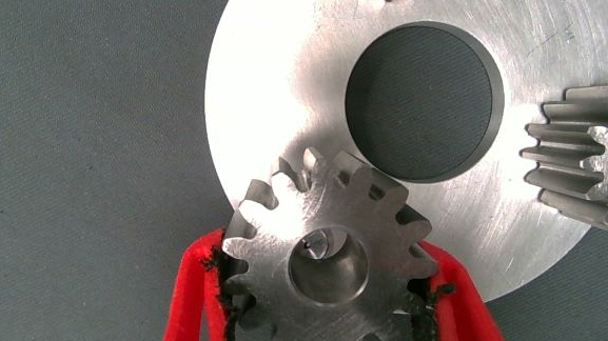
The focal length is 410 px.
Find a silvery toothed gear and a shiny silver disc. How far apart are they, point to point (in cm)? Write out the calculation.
Silvery toothed gear: at (324, 218), depth ≈ 7.6 cm
Shiny silver disc: at (527, 0), depth ≈ 12.1 cm
Offset across the image ≈ 8.7 cm
Depth offset = 12.1 − 7.6 = 4.5 cm
Straight-line distance = √(offset across the image² + depth offset²) = √(8.7² + 4.5²) = 9.8 cm
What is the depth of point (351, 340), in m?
0.081
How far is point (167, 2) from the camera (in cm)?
12.6
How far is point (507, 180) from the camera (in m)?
0.126
